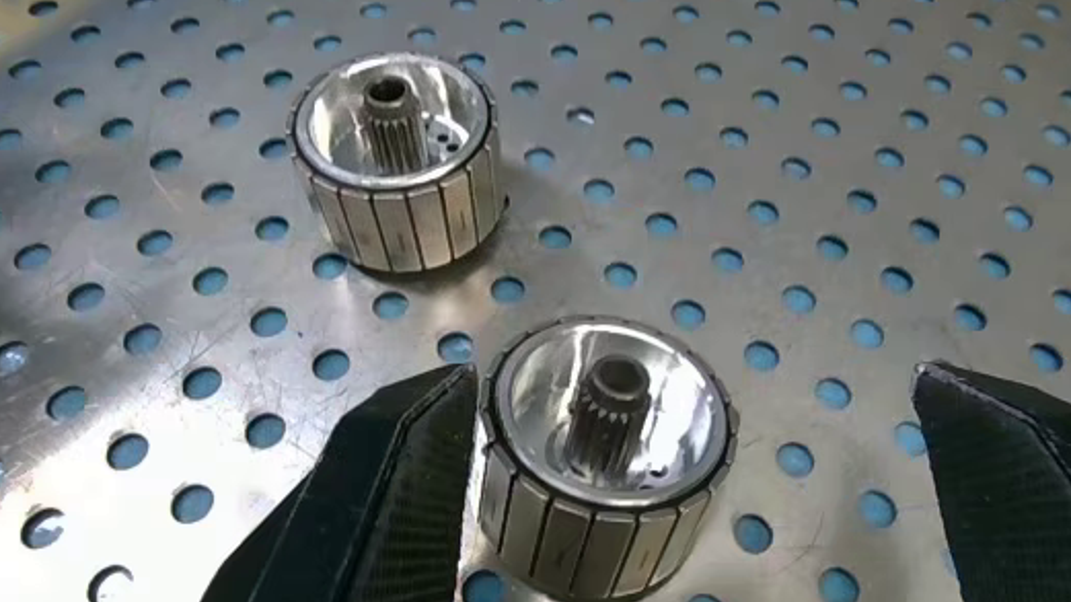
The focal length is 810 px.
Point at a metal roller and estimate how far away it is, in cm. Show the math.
Position in the image: (393, 132)
Edge pixels: (384, 54), (411, 270)
Apparent size = √((411 - 384)² + (270 - 54)²) = 218 px
Actual size ≈ 4.1 cm
Distance = focal length · actual size / apparent size = 810 · 4.1 / 218 = 15.2 cm
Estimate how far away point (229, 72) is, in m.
0.180
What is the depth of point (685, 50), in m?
0.196
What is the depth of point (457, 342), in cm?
14.8
